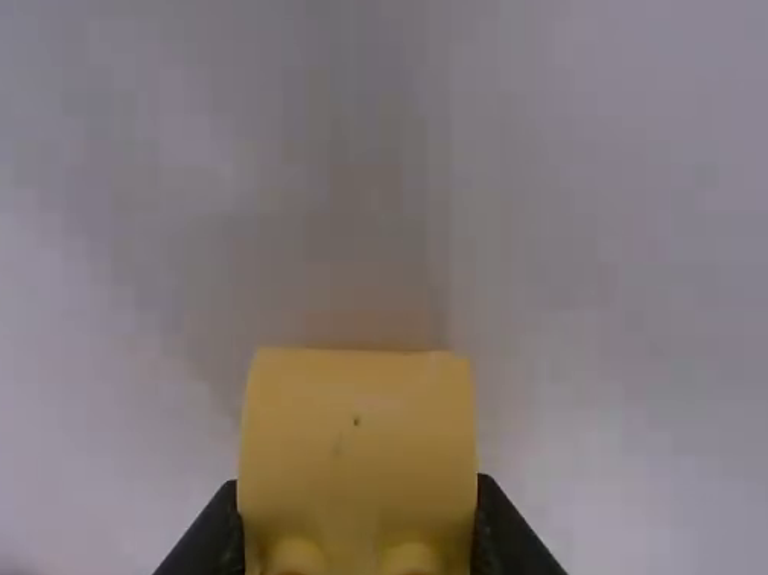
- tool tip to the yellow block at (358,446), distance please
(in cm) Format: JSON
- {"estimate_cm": 2}
